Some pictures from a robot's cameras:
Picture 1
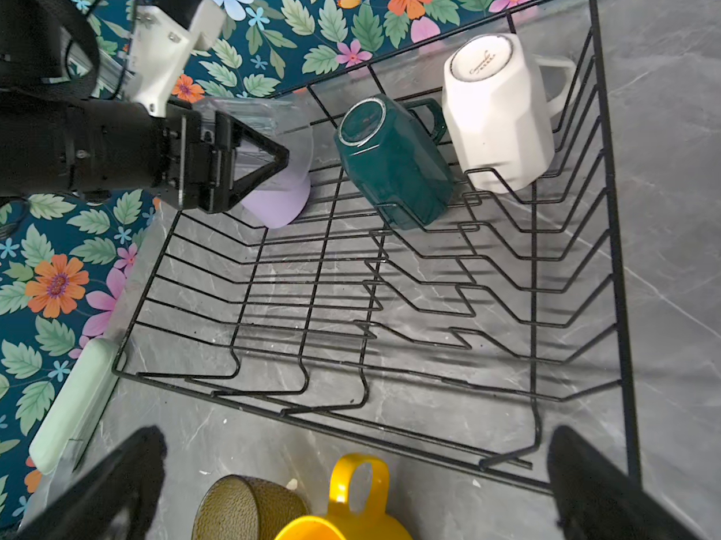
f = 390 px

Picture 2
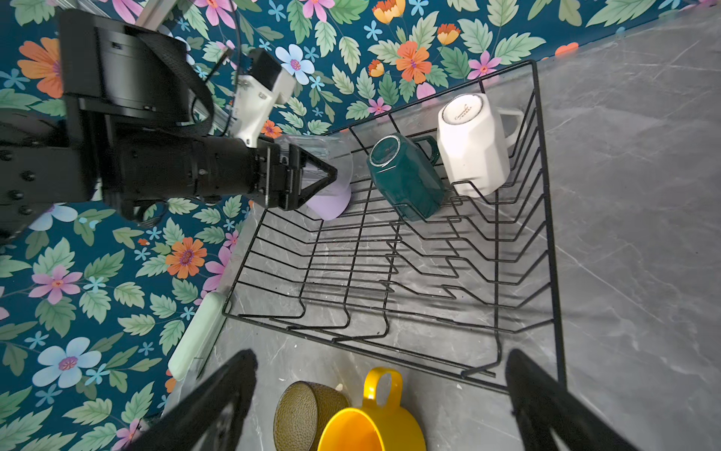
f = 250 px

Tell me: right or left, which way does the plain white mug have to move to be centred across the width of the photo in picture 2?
Left
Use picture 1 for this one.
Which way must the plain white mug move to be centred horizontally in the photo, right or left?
Left
